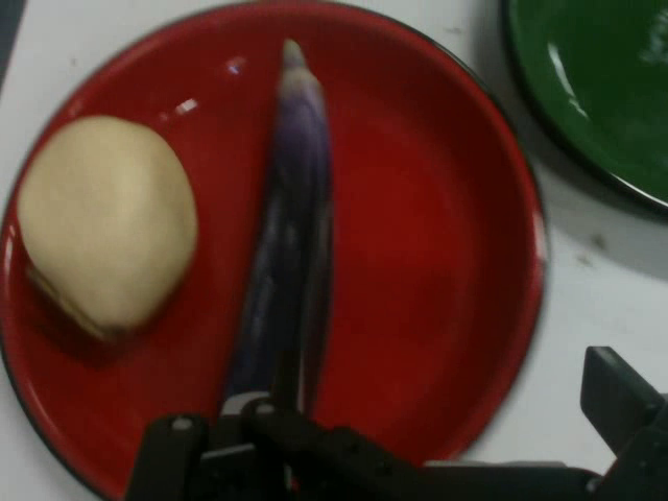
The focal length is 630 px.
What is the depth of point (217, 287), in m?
0.31
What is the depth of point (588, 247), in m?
0.29
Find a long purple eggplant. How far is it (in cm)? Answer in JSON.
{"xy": [293, 240], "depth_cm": 27.8}
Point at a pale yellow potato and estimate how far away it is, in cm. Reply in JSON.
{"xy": [105, 219], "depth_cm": 26.6}
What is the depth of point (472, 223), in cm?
29.1
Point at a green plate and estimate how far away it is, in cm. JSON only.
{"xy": [595, 94], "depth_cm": 30.4}
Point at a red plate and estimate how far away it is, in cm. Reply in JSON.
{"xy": [428, 209], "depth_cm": 30.1}
